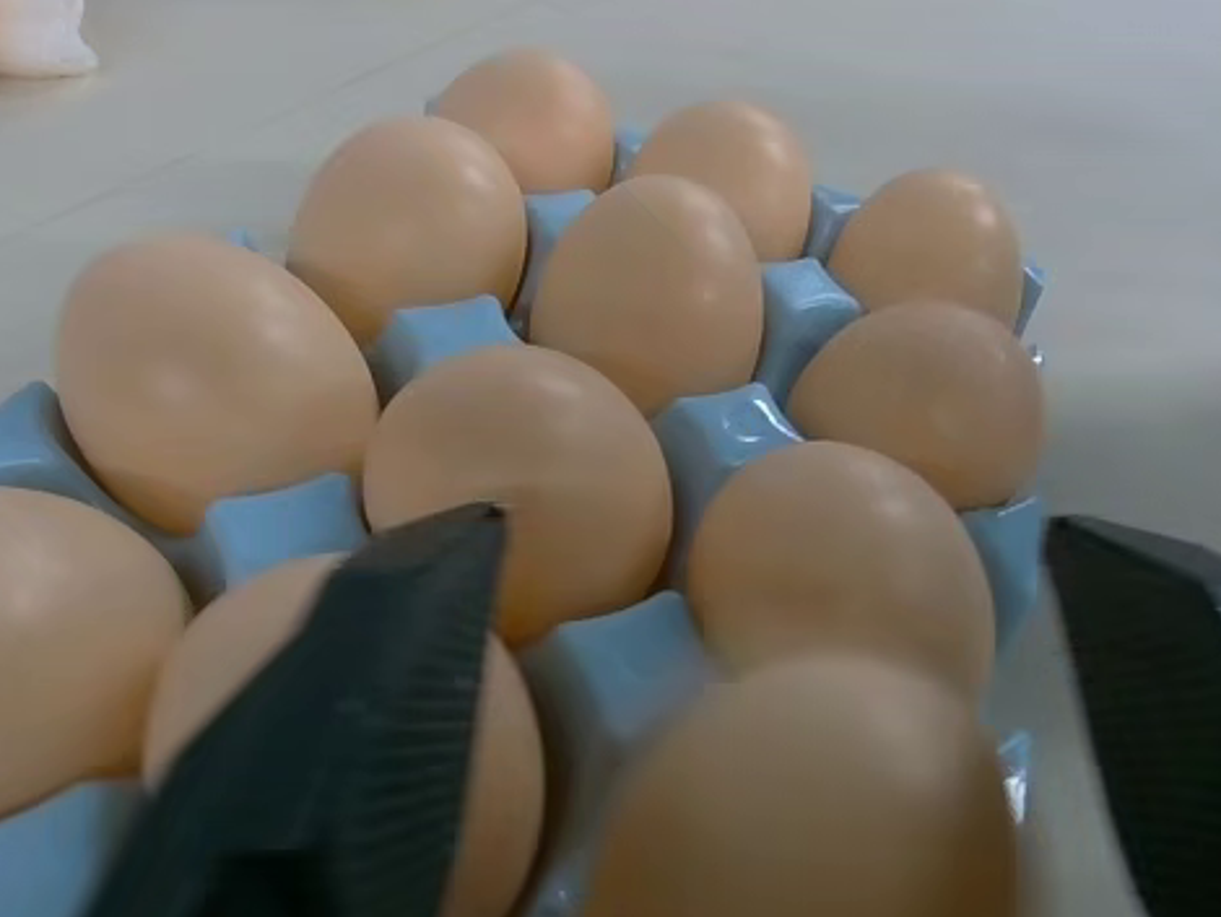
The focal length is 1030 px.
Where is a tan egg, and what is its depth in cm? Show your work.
Pixel: (211, 383)
Edges: (69, 420), (337, 322)
Size in pixels = √((337 - 69)² + (420 - 322)²) = 285 px
Actual size ≈ 3.6 cm
Distance from the camera = focal length · actual size / size in pixels = 1030 · 3.6 / 285 = 13.0 cm
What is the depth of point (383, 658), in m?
0.070
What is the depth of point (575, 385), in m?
0.133
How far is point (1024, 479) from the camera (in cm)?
16.1
